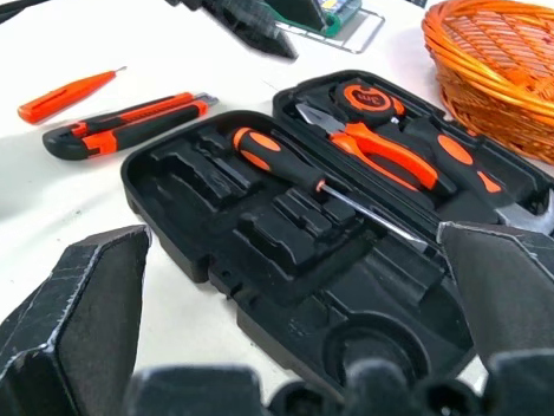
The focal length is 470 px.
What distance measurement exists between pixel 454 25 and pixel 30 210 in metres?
0.471

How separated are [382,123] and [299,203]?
0.465 ft

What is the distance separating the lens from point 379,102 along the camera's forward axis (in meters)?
0.421

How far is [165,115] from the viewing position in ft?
1.240

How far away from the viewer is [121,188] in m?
0.321

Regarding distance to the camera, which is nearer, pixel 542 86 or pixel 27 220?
pixel 27 220

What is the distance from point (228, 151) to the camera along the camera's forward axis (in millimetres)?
345

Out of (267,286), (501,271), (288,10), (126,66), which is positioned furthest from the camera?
(126,66)

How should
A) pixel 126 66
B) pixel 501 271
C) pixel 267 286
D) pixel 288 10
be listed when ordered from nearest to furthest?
pixel 501 271 → pixel 267 286 → pixel 288 10 → pixel 126 66

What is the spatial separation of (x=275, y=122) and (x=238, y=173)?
0.221 feet

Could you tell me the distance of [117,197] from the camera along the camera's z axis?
313 millimetres

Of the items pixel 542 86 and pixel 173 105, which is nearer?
pixel 173 105

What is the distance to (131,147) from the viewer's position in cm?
35.7

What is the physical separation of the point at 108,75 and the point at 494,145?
1.105ft

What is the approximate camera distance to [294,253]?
276mm

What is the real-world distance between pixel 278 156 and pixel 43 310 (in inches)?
11.32

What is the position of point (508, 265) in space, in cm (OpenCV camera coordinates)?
(3.8, 0.9, 7.7)

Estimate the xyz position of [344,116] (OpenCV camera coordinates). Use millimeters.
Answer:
(57, -77, 401)

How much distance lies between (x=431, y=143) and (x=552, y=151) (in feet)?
0.405

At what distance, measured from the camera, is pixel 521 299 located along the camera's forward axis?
2.87 inches

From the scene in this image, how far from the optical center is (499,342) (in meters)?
0.080

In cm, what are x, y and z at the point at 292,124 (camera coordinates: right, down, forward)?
(1.2, -6.6, 37.7)

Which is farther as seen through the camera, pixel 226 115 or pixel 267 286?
pixel 226 115
